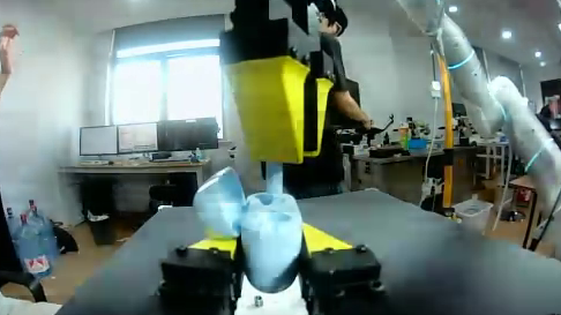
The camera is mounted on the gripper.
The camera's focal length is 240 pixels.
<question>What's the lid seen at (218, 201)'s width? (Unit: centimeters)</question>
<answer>2.2 centimeters</answer>
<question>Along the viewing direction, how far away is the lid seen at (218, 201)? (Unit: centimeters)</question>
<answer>9.6 centimeters</answer>
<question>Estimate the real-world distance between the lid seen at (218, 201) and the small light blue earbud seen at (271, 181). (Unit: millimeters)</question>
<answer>24 millimeters</answer>
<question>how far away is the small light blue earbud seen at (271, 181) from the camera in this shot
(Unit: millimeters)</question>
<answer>102 millimeters</answer>
